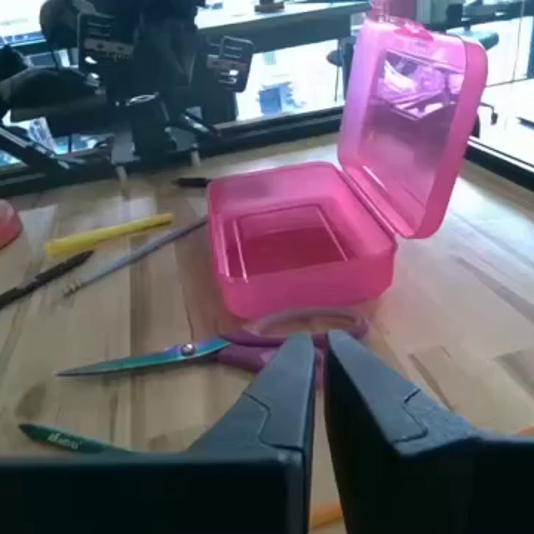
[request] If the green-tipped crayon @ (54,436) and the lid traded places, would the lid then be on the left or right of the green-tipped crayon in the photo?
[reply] left
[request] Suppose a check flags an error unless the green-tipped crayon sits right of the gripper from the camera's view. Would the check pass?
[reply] no
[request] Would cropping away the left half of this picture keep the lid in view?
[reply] yes
